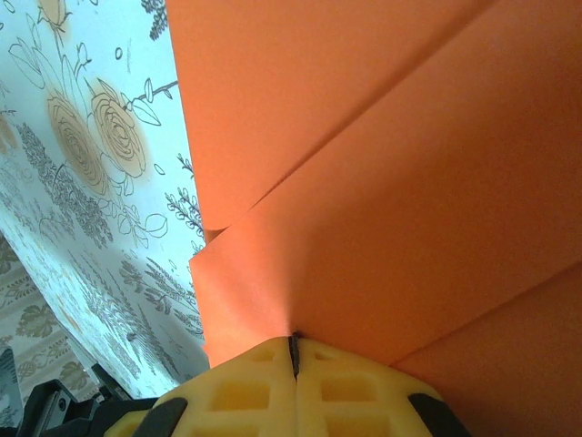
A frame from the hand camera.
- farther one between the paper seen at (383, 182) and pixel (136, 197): pixel (136, 197)
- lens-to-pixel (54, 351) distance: 64.5 centimetres
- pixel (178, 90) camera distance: 7.6 centimetres
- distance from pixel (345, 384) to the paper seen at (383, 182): 4.2 centimetres
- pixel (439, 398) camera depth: 6.3 centimetres
